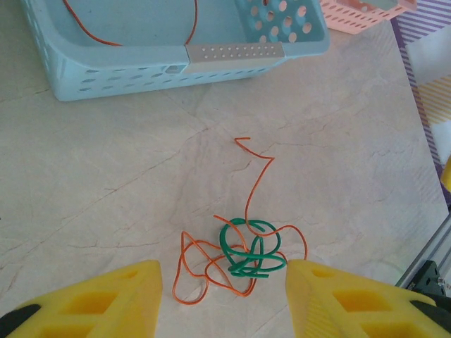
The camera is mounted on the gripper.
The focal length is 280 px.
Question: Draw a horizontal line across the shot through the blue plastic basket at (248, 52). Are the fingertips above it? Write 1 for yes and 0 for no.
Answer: 0.

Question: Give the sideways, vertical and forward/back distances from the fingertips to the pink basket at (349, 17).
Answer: Looks like 0.166 m to the right, 0.095 m up and 0.337 m forward.

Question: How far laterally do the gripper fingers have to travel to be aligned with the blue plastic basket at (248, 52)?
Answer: Around 0.016 m to the right.

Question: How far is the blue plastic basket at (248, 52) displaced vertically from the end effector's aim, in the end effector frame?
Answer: 0.063 m up in the tool frame.

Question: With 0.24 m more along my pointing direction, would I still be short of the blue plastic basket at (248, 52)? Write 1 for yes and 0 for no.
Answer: 0

